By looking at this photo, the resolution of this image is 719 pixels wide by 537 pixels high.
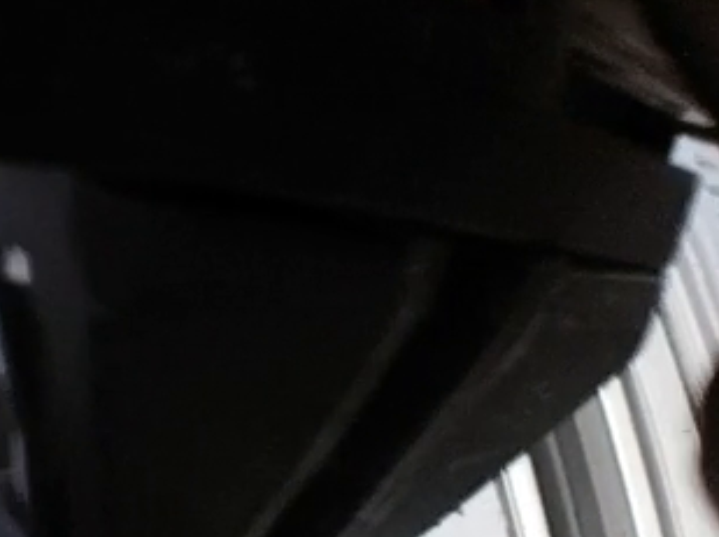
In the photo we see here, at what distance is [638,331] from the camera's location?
69mm

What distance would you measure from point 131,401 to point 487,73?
3.1 centimetres

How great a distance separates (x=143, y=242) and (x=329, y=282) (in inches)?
0.44

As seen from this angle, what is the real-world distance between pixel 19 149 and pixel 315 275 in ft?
0.063

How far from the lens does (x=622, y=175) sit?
2.30 inches

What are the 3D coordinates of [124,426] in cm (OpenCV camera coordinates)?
(-1.6, 1.1, 5.2)

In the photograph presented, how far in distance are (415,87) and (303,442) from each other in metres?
0.025

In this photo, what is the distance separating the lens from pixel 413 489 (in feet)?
0.225

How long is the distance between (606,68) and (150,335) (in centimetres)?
4.3

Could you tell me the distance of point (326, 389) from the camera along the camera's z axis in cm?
5.1

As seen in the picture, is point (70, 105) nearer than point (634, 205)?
Yes

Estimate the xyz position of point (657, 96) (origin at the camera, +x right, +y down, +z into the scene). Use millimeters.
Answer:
(27, -16, 68)

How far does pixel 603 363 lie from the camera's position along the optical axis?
69 mm

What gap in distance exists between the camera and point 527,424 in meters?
0.070

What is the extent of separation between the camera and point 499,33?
0.047 meters

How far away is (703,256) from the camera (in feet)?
0.789

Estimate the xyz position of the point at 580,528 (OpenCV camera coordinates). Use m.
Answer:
(0.057, 0.063, 0.187)

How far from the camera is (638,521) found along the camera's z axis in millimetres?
177

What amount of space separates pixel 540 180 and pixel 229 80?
24mm
